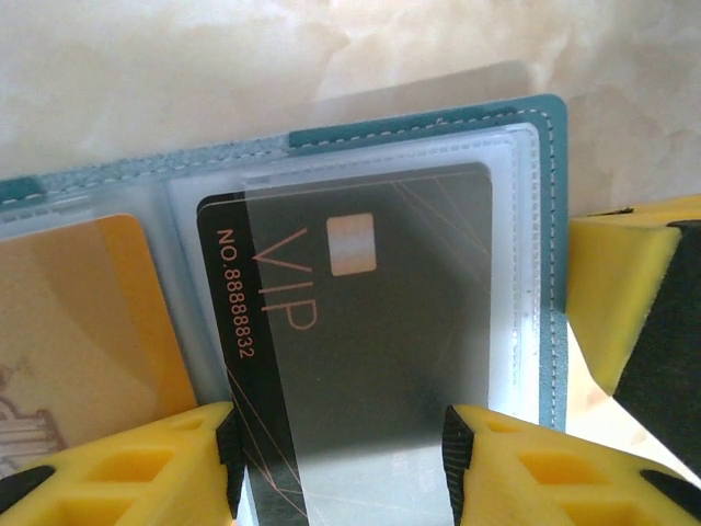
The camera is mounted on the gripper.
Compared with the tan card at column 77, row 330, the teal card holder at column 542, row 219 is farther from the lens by 2.1 cm.
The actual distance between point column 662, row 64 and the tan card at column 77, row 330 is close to 14.7 cm.
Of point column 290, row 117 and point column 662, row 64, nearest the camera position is point column 290, row 117.
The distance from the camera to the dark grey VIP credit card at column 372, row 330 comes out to 8.8 cm.
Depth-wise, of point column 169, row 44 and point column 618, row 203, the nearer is point column 169, row 44.
